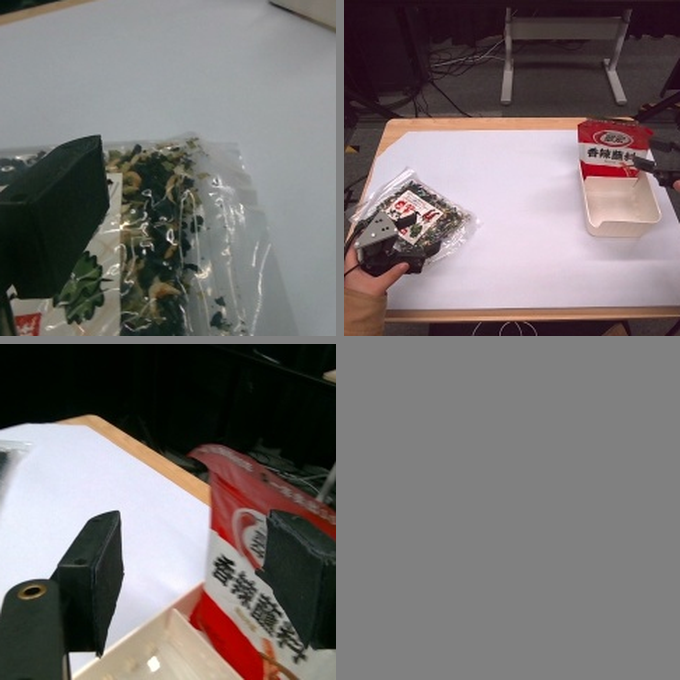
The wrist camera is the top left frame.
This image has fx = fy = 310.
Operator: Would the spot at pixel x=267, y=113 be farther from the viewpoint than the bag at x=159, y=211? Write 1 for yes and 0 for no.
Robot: 1
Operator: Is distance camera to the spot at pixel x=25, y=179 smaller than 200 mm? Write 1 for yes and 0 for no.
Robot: 1
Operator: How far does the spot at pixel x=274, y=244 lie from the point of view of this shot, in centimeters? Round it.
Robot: It's roughly 19 cm from the lens.
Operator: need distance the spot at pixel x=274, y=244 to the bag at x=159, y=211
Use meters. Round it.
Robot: 0.07 m
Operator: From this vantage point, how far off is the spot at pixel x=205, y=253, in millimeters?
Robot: Roughly 170 mm from the viewpoint.
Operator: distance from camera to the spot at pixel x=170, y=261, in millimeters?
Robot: That's 166 mm.
